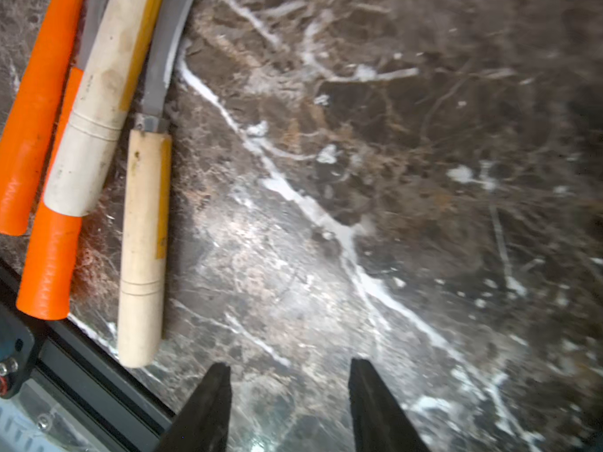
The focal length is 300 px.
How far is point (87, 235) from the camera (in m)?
0.196
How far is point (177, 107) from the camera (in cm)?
16.7
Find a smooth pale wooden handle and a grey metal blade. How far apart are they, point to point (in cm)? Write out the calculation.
Smooth pale wooden handle: at (142, 247), depth: about 16.1 cm
Grey metal blade: at (172, 26), depth: about 15.4 cm
Offset across the image: about 10.9 cm
Depth offset = 16.1 - 15.4 = 0.7 cm
Straight-line distance = sqrt(offset across the image^2 + depth offset^2) = sqrt(10.9^2 + 0.7^2) = 10.9 cm
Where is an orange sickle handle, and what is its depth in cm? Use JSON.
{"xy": [7, 199], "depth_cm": 17.8}
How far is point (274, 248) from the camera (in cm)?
16.7
